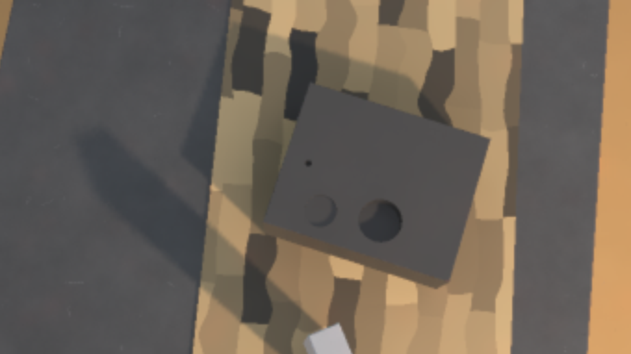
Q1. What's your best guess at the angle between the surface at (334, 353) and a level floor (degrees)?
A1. 0

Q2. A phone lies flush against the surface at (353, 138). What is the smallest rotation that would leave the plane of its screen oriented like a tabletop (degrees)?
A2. 0

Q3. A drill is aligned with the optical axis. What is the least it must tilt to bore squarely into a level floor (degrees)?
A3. 13

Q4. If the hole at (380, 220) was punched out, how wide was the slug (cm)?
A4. 4

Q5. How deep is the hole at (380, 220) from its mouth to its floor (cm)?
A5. 2

